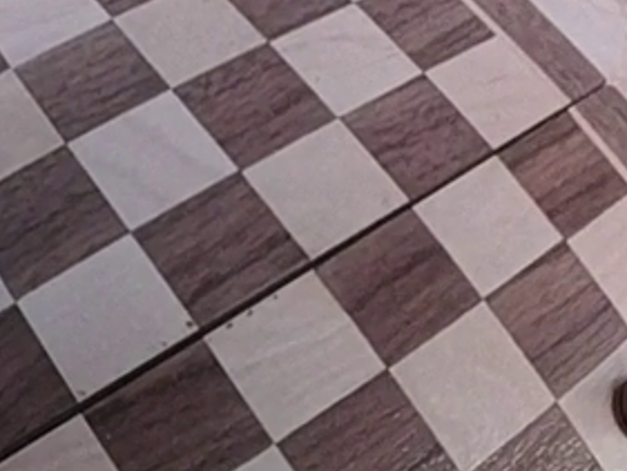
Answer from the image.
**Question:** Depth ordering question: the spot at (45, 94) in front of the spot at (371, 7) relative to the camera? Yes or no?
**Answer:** yes

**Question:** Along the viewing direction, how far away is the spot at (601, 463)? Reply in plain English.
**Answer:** It's 6.8 in away.

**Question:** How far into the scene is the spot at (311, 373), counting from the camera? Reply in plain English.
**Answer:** I'd estimate 6.7 in.

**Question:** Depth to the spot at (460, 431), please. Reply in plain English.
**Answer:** Its depth is about 6.7 in.

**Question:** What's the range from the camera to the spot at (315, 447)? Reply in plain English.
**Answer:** Around 6.4 in.

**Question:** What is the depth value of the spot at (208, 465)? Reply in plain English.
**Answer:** About 6.2 in from the camera.

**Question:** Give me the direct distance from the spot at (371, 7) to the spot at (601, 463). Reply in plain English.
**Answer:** Just about 5.4 in.

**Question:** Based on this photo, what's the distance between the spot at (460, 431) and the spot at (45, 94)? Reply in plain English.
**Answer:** approx 5.1 in

